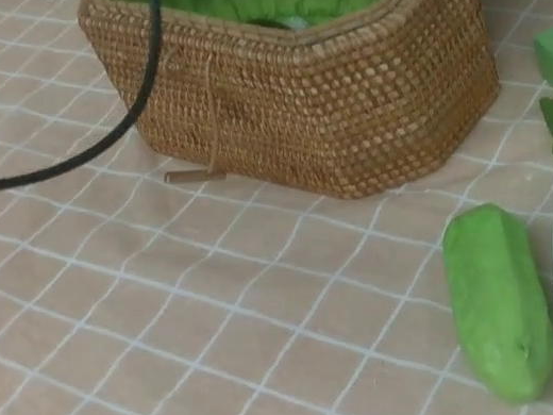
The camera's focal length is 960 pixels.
<question>Give the depth of the light-green cucumber located at (x=498, y=300) relative to the camera.</question>
<answer>48.0 cm.</answer>
<question>Check whether the light-green cucumber located at (x=498, y=300) measures more than 2 cm from side to side. (yes/no)</question>
<answer>Yes.</answer>
